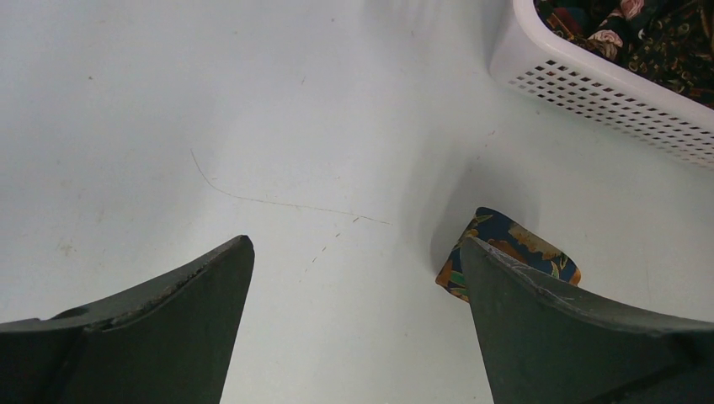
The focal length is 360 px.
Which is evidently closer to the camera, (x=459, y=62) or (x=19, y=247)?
(x=19, y=247)

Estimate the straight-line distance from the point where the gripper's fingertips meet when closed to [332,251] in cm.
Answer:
14.1

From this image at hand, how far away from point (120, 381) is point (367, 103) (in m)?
0.282

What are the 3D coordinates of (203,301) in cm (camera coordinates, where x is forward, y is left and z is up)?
(10.3, 4.5, -2.8)

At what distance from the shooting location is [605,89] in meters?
0.278

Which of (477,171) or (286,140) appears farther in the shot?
(477,171)

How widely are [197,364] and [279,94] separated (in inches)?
9.62

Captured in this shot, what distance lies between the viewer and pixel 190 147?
0.915ft

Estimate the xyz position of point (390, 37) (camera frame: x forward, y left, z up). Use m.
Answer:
(0.334, -0.028, 0.153)

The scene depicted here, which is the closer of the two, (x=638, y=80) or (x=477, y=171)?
(x=638, y=80)

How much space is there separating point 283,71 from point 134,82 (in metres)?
0.115

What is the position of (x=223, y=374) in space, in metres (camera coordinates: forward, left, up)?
(0.120, 0.045, -0.057)

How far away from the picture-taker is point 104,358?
6.3cm

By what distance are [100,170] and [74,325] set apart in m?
0.250

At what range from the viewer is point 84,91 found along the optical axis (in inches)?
10.64

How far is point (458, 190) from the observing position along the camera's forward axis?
32.0 centimetres

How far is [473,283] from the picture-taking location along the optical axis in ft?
0.433

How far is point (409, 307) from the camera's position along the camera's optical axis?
292mm

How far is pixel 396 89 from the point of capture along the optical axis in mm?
325

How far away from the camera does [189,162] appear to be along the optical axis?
277mm

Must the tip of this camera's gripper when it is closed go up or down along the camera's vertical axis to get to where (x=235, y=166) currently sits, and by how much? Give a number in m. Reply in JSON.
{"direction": "up", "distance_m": 0.046}

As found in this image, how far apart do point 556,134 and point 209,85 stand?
32.2cm

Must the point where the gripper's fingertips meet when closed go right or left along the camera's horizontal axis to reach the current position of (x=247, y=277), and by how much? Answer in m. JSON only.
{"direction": "left", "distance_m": 0.042}

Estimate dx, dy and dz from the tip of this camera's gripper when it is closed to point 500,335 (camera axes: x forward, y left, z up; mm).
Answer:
(-42, -45, -22)

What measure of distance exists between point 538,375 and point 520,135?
30.1 centimetres
